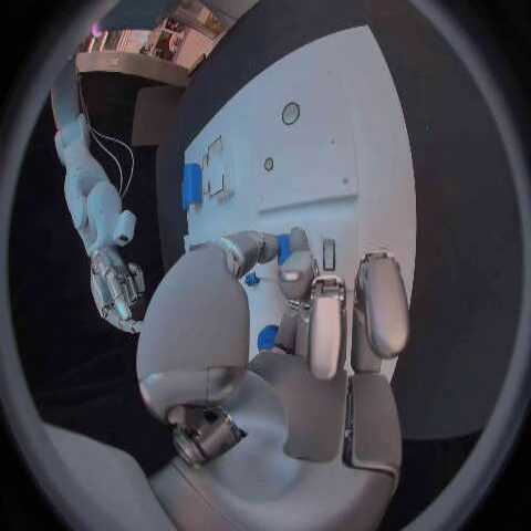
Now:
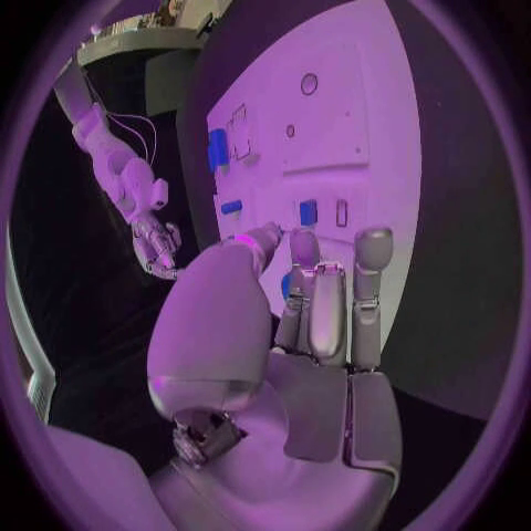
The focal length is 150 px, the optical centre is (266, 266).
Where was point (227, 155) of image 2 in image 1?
[201, 192]
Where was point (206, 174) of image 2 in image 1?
[178, 213]
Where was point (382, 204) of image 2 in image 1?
[374, 239]
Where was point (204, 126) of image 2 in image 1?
[180, 162]
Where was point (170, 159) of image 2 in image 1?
[146, 194]
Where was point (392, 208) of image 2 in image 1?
[386, 242]
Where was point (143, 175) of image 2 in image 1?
[109, 202]
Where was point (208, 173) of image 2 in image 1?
[181, 212]
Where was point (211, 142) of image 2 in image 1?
[186, 178]
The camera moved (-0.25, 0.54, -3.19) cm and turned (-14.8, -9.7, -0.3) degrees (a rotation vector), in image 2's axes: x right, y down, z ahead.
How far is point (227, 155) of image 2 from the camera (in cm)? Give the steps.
Same point in image 1: (201, 192)
Lens distortion: too large to triangulate
Estimated depth ≈ 26.4 cm
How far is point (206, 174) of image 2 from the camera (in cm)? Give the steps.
Same point in image 1: (178, 213)
Lens distortion: too large to triangulate
Estimated depth ≈ 37.6 cm
